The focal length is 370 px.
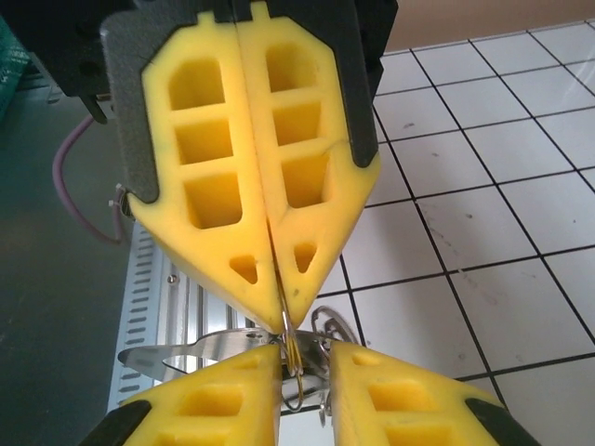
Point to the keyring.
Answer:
[297, 373]

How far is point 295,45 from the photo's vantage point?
3.06 inches

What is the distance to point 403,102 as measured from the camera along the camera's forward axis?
20.89 inches

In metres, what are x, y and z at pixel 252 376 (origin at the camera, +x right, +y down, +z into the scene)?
(-0.009, 0.030, 0.072)

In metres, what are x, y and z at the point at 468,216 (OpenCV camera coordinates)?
(0.191, -0.011, 0.409)

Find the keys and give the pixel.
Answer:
[293, 355]

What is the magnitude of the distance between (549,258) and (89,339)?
471mm

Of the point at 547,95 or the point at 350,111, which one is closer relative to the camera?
the point at 350,111

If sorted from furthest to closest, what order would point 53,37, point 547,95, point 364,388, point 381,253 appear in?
point 547,95 → point 381,253 → point 53,37 → point 364,388

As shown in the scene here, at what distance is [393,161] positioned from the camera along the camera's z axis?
0.47 metres

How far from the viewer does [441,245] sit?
391 mm

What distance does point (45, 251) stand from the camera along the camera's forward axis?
42.8cm

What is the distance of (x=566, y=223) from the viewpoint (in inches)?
15.50

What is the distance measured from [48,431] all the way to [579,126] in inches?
26.77

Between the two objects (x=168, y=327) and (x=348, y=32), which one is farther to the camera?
(x=168, y=327)

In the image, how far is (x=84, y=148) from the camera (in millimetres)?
526

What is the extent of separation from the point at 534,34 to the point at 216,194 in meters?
0.74

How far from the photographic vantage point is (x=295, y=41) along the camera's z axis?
3.05 inches

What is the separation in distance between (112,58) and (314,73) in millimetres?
41
